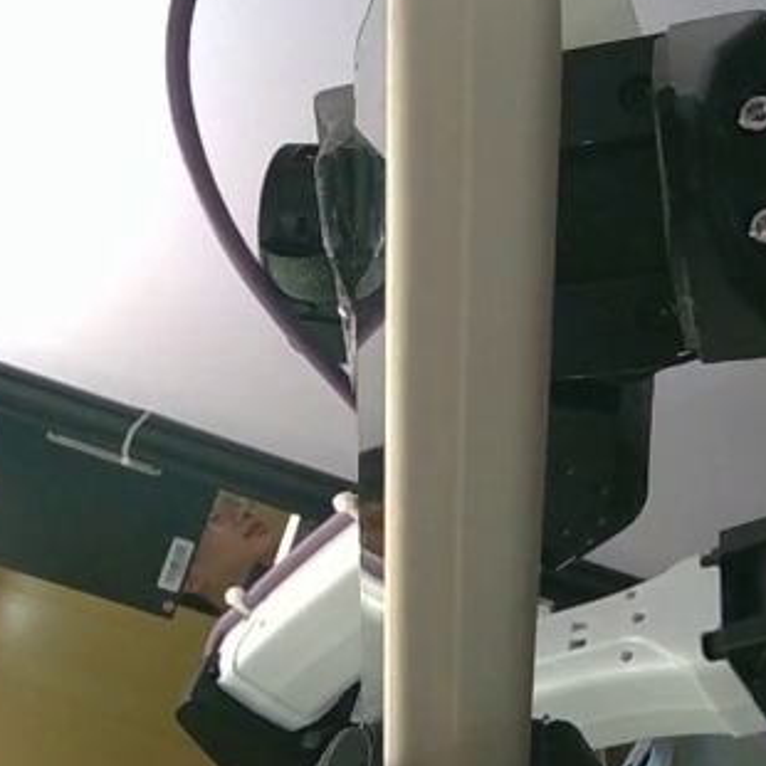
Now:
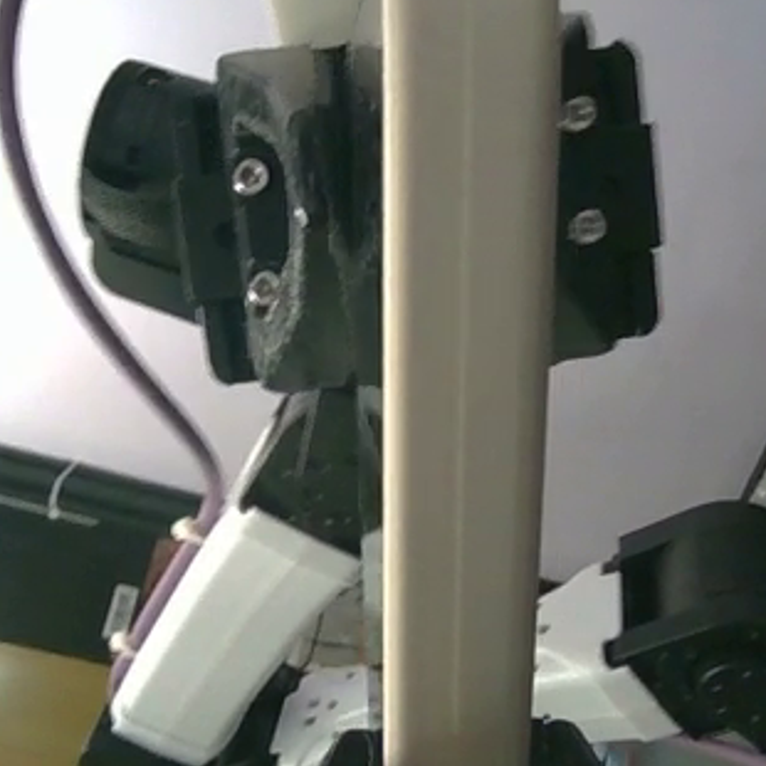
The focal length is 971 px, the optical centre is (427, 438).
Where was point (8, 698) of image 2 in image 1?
[36, 639]
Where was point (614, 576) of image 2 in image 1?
[713, 570]
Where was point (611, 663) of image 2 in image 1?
[710, 656]
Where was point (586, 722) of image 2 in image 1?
[674, 711]
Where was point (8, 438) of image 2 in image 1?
[85, 383]
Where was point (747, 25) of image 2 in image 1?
out of view
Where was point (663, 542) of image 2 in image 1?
out of view
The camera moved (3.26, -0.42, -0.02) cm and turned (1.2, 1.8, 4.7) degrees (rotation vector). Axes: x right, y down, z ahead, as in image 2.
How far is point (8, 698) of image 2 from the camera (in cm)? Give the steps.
Same point in image 1: (36, 639)
Lens distortion: small
With the camera's turn undone = (36, 639) rotated by (-1.2, -1.8, -4.7) degrees = (17, 696)
Parallax in x = 17 - 8 = 9 px, too small to triangulate
Depth: about 352.2 cm
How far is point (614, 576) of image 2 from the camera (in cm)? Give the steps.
Same point in image 1: (713, 570)
Lens distortion: small
With the camera's turn undone = (713, 570) rotated by (-1.2, -1.8, -4.7) degrees = (692, 567)
Parallax in x = 692 - 614 = 78 px
Pixels from centre = 692 - 427 = 265 px
Depth = (focal length * move right - pixels from centre * move ahead) / parallax = (971 * 3.26 - 265 * (-0.02)) / 78 = (3165.46 - (-5.3)) / 78 = 3170.76 / 78 = 40.7 cm
